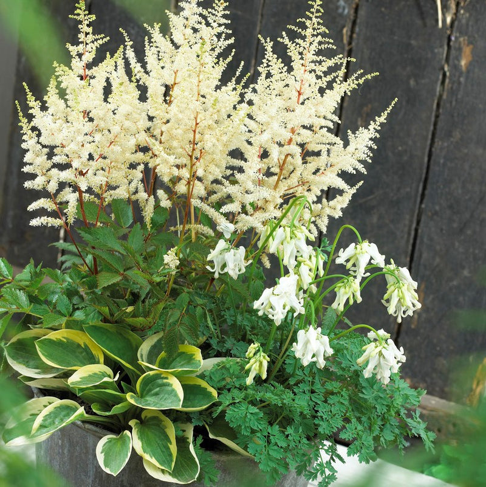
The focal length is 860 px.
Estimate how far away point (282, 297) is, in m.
0.973
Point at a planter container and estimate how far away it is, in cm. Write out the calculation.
Position in the image: (88, 471)
Edge pixels: (36, 453), (305, 484)
Span in pixels = sqrt((305 - 36)^2 + (484 - 453)^2) = 271 px
Physical span: about 34.0 cm
Depth = focal length * physical span / span in pixels = 860 * 34.0 / 271 = 107.9 cm
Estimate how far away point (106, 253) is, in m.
1.086
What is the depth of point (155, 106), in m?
1.147
